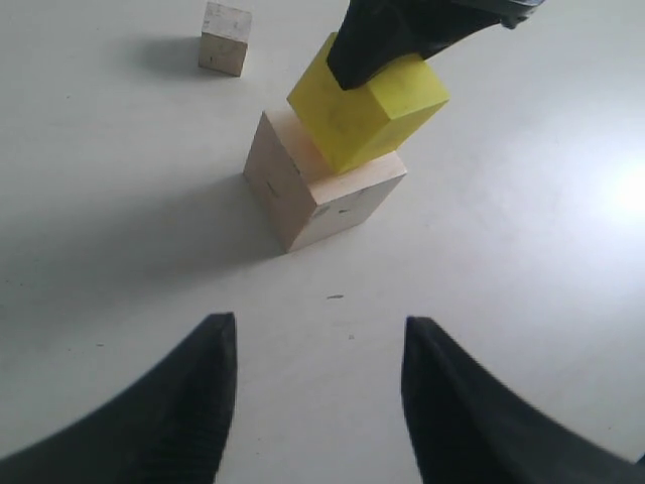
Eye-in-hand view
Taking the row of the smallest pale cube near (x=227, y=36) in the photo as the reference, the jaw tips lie below it.
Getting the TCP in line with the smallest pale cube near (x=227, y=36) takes 79 mm to the left and 69 mm up.
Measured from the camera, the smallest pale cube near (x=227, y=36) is 414 mm away.
